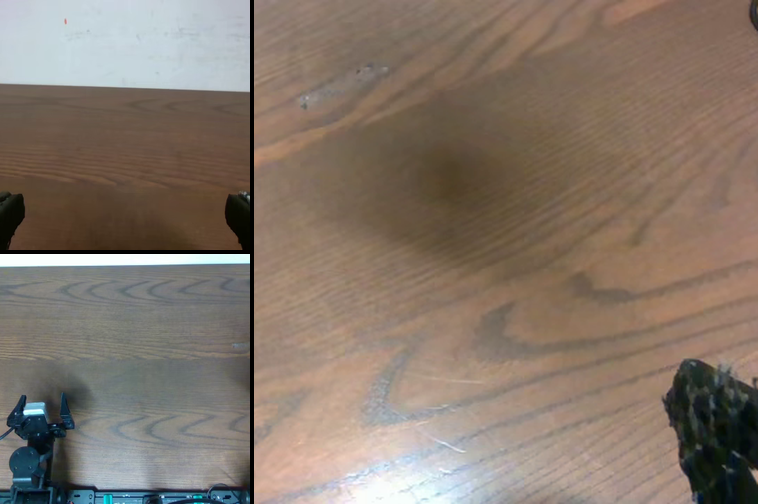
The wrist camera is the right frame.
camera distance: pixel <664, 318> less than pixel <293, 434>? nope
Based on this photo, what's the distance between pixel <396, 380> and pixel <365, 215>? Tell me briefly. The segment joining pixel <396, 380> and pixel <365, 215> has a length of 4.9 inches.
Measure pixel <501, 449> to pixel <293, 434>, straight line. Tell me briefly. Pixel <293, 434> lies at a distance from pixel <501, 449> of about 5.6 inches.
